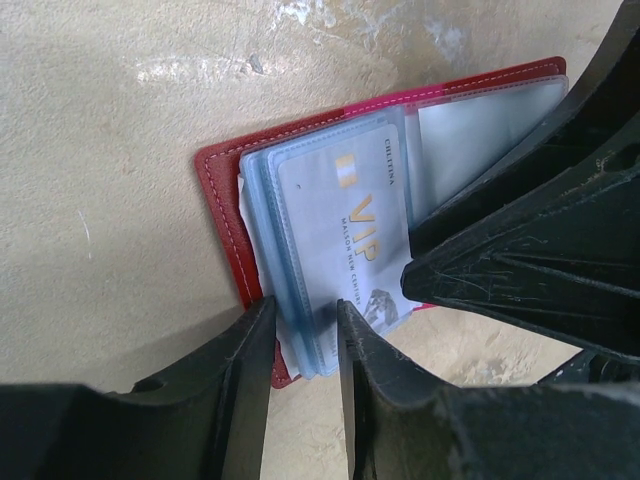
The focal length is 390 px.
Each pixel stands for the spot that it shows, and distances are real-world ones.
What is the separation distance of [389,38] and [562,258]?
101 millimetres

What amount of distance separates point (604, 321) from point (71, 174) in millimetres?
171

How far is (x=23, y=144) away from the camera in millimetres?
102

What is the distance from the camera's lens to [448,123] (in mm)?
159

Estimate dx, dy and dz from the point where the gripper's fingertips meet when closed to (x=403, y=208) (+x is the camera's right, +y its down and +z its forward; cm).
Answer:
(4.0, -3.9, 1.1)

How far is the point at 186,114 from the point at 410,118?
83mm

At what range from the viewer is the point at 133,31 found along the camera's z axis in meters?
0.107

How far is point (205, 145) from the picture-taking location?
126mm

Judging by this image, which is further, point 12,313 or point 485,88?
point 485,88

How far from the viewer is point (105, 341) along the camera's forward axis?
0.416 ft

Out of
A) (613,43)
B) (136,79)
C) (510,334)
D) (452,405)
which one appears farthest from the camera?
(510,334)

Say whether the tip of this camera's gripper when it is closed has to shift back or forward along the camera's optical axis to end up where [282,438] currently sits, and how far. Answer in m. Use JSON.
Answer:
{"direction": "forward", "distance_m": 0.031}

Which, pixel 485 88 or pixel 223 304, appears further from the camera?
pixel 485 88

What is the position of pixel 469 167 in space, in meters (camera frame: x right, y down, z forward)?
(0.063, -0.033, 0.170)

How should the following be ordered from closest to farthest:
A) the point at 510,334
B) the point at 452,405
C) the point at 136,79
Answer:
the point at 452,405, the point at 136,79, the point at 510,334

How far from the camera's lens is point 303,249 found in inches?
5.40

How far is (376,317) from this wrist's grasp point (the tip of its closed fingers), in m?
0.037

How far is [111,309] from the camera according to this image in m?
0.125

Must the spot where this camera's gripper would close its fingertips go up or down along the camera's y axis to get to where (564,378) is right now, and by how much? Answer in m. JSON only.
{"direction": "down", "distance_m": 0.086}

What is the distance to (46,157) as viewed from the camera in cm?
10.5

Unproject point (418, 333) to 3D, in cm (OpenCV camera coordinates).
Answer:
(4.9, 4.8, 20.7)

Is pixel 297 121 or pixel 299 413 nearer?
pixel 297 121

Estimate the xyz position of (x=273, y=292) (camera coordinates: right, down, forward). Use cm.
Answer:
(-1.9, 1.8, 14.3)

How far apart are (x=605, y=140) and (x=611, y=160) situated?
1.63 inches

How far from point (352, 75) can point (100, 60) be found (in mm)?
83

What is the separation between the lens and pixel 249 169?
0.123 metres
